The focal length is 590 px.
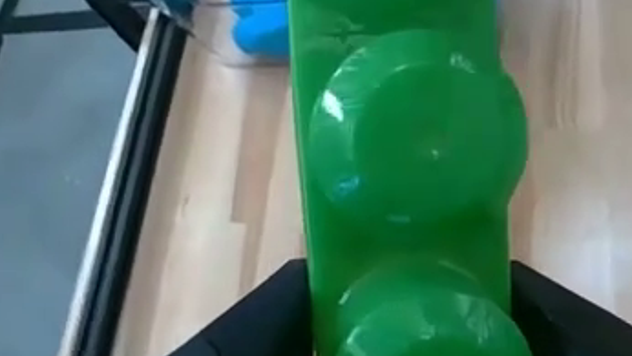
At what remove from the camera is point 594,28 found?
15.41 inches

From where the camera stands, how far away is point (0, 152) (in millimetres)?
1788

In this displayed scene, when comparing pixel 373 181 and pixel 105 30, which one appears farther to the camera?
pixel 105 30

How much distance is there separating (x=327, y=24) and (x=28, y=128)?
6.241 ft

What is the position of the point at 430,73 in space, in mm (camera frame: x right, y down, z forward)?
(15, -14, 77)

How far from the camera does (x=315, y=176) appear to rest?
8.4 centimetres

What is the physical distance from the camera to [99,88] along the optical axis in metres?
1.763

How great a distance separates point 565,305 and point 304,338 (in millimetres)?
38

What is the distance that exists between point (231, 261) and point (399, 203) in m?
0.345

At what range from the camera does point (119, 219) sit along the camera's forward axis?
0.437 metres

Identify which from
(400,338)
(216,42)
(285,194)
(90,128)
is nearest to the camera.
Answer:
(400,338)

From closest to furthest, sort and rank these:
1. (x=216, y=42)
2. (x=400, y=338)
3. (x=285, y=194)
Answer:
(x=400, y=338)
(x=285, y=194)
(x=216, y=42)

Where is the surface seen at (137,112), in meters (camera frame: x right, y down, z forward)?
(-0.137, -0.051, 0.469)

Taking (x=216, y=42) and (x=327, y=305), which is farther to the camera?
(x=216, y=42)

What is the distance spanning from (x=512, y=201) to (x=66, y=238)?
1452mm

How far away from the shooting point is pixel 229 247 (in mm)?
416

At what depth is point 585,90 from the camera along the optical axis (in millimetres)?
377

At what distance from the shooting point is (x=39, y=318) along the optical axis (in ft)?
4.957

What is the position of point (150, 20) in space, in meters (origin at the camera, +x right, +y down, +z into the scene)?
(-0.136, -0.130, 0.501)

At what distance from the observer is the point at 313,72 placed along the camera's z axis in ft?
0.297

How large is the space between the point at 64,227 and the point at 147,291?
51.04 inches

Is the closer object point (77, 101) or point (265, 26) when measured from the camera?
point (265, 26)

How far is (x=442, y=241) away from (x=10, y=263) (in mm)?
1749
